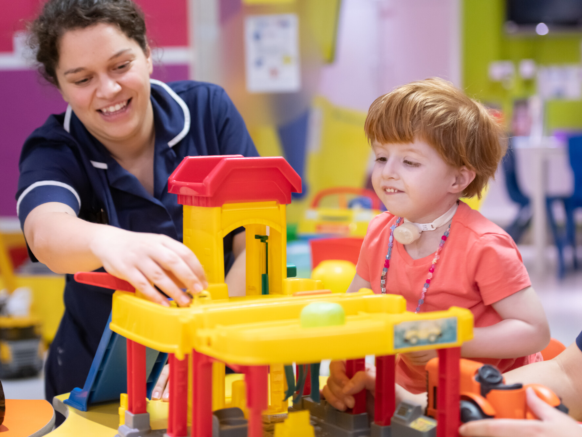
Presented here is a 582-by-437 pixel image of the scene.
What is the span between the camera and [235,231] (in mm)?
1228

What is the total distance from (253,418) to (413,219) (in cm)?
49

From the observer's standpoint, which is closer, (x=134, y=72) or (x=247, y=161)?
(x=247, y=161)

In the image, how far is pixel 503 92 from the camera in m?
6.25

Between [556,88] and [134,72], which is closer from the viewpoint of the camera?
[134,72]

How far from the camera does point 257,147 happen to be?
3.38m

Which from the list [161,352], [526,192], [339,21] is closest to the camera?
[161,352]

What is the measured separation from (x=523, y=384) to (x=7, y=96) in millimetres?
2968

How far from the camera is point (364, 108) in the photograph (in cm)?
386

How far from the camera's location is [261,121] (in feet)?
11.0

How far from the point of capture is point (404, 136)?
0.92m

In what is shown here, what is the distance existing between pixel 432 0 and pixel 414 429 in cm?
579

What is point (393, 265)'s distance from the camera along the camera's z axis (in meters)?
0.98

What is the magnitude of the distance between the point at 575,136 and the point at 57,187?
399cm

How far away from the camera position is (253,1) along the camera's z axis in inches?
131

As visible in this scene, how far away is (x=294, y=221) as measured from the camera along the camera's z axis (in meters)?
3.52

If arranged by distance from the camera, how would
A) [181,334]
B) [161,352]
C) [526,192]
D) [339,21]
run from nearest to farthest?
[181,334], [161,352], [339,21], [526,192]

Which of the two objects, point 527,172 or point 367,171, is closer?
point 367,171

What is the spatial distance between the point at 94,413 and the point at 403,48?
551cm

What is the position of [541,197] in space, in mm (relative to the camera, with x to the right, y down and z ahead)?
(1635, -137, 4429)

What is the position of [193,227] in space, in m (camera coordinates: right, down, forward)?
(-0.11, 0.01, 0.79)

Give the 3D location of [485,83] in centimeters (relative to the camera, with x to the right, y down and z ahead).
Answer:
(180, -125, 626)

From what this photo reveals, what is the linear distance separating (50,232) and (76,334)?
0.44 meters
